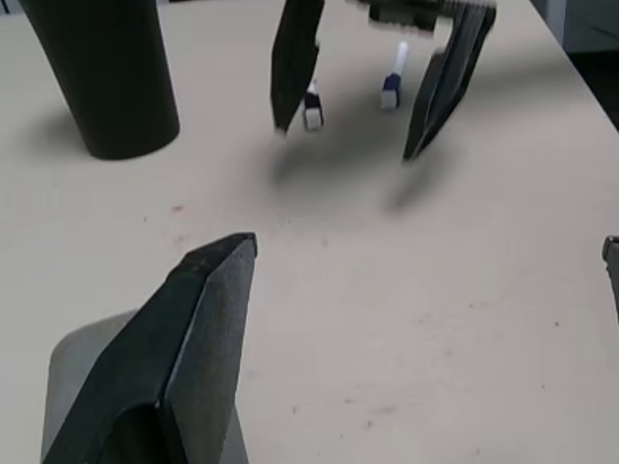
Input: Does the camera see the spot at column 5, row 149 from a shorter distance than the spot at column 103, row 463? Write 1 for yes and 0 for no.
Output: 0
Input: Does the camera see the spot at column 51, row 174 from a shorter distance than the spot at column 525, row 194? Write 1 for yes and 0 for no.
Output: 0
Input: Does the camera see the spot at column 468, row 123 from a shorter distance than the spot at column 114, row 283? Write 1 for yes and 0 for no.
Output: 0
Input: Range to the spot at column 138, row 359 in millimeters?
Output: 85 mm
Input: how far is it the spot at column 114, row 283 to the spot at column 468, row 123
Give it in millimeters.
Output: 220 mm
